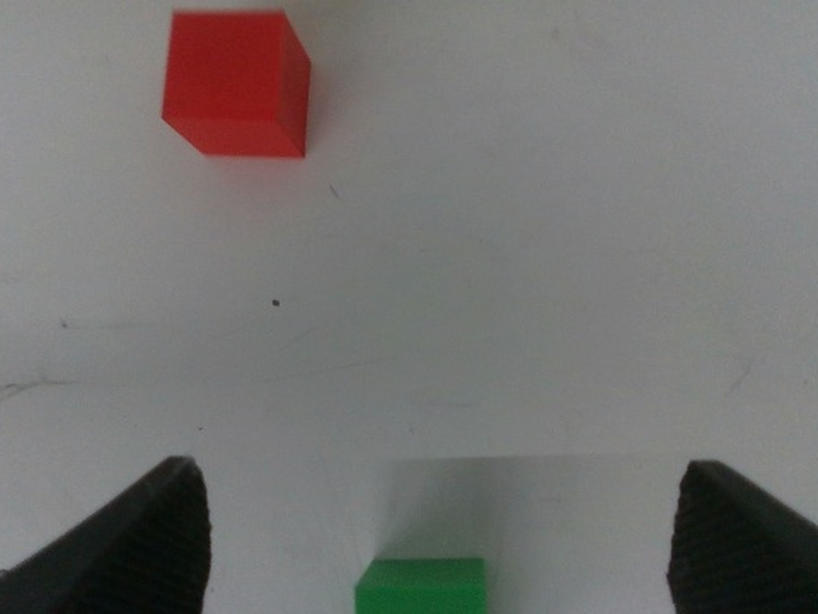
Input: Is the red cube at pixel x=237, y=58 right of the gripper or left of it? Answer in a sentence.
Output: To bring the tool in line with the red cube at pixel x=237, y=58, nudge it left.
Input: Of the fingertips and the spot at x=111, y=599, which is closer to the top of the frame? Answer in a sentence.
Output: The fingertips are closer to the top edge than the spot at x=111, y=599.
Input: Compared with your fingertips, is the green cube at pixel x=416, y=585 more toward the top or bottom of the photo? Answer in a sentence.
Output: The green cube at pixel x=416, y=585 is nearer the bottom of the photo than the fingertips.
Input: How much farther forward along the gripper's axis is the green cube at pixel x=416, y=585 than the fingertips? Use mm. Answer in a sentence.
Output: The along-axis distance from the fingertips to the green cube at pixel x=416, y=585 works out to 148 mm.
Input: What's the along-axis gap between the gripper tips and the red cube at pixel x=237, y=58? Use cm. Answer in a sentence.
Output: The along-axis distance from the fingertips to the red cube at pixel x=237, y=58 works out to 24.3 cm.
